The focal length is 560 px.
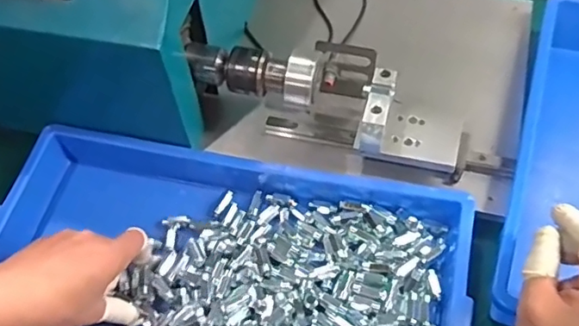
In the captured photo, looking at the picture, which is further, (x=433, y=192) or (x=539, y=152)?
(x=539, y=152)

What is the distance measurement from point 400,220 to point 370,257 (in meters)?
0.047

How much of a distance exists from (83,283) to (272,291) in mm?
158

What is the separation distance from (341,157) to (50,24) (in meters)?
0.281

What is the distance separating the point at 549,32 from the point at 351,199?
0.269 metres

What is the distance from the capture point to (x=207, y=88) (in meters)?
0.599

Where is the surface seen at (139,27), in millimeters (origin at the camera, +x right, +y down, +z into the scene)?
(-118, -103, 451)

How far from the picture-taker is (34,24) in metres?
0.467

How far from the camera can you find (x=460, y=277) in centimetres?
45.5

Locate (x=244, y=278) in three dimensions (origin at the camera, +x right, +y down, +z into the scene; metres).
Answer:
(-0.040, 0.103, 0.483)

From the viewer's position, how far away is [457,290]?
0.451 m

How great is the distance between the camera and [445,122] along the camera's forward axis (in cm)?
52.6

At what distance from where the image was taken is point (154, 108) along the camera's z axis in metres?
0.737

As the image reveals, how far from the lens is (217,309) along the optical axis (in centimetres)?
46.2

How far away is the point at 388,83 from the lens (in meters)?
0.508

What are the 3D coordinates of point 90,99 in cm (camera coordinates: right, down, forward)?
(-23.9, -7.3, 67.8)

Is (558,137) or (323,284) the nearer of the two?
(323,284)

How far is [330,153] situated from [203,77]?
0.462ft

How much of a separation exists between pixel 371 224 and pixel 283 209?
0.285 ft

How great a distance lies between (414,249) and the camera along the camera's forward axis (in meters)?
0.494
